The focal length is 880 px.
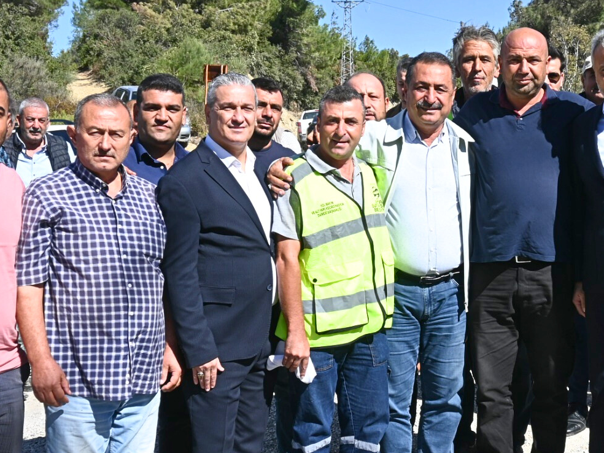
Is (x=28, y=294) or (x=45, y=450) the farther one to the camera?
(x=45, y=450)

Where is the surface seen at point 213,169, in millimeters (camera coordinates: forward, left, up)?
(4007, 376, 253)

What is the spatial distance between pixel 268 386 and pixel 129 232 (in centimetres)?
175

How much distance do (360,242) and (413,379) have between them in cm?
84

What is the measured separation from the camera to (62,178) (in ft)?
11.9

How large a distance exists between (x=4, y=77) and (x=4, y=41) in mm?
4270

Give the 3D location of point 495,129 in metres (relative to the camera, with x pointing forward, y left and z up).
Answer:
(4.57, -1.02, 0.51)

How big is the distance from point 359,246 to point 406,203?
39cm

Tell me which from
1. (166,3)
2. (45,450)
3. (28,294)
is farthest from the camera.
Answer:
(166,3)

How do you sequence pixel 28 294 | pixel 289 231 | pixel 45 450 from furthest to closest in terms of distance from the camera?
pixel 45 450 → pixel 289 231 → pixel 28 294

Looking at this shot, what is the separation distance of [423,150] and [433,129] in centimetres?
12

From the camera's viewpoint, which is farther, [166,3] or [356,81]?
[166,3]

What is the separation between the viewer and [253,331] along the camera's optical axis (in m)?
4.09

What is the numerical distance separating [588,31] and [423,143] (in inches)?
1291

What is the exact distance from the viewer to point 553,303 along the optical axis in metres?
4.46

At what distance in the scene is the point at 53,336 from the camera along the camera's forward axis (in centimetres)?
360

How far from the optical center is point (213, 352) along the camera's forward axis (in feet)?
13.0

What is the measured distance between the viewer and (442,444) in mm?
4720

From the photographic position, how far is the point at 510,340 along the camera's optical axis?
463 cm

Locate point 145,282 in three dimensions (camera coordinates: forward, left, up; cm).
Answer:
(375, 62, -23)

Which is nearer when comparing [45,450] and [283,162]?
[283,162]

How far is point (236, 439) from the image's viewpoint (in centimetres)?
426

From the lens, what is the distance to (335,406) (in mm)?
4607
